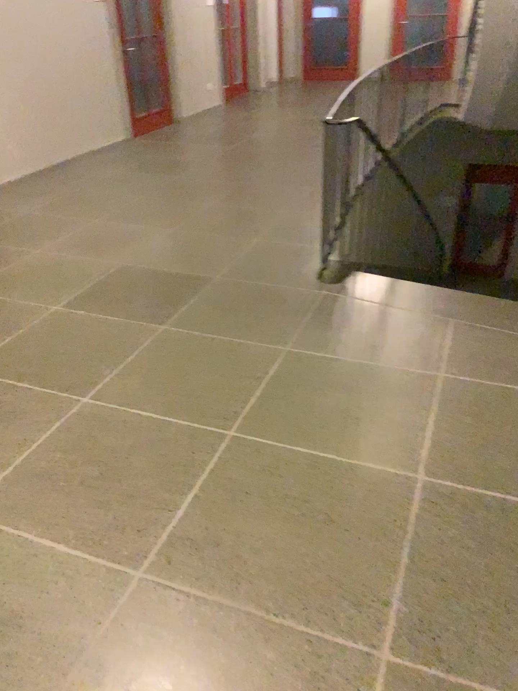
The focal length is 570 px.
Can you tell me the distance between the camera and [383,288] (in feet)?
10.8

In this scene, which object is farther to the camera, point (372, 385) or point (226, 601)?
point (372, 385)

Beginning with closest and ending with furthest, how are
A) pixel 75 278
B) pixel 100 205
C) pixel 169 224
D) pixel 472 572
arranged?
pixel 472 572 → pixel 75 278 → pixel 169 224 → pixel 100 205

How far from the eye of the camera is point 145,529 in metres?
1.83

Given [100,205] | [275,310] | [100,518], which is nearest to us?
[100,518]

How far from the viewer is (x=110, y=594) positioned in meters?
1.63

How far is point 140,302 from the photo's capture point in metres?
3.26

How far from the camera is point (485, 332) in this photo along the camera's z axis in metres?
2.83

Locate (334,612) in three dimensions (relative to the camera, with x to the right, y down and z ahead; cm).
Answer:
(21, 75, 156)

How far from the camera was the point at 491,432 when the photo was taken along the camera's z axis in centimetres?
219

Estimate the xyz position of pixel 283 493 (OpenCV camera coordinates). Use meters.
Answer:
(0.09, 0.53, 1.95)

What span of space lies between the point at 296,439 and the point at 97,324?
1.40 metres

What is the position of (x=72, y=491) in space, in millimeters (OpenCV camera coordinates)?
(-641, 531, 1990)

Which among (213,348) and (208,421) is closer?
(208,421)

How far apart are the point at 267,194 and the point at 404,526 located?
144 inches

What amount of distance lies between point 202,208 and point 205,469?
305cm

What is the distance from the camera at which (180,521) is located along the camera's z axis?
1858 millimetres

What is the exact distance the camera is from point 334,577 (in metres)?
1.66

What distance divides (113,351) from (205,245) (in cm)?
142

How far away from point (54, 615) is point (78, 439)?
29.8 inches

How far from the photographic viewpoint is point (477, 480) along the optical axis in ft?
6.45

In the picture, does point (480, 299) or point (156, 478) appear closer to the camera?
point (156, 478)

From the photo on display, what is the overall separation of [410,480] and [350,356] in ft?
2.70
